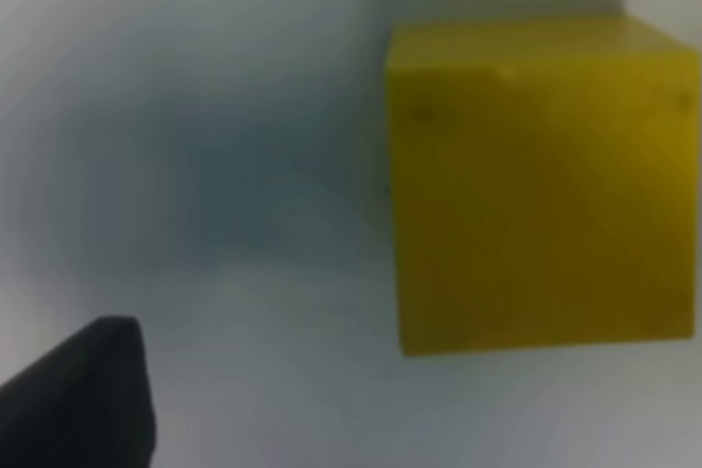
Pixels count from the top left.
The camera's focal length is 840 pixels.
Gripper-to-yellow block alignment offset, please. Move 0.008 m to the right and 0.027 m up to align with the yellow block.
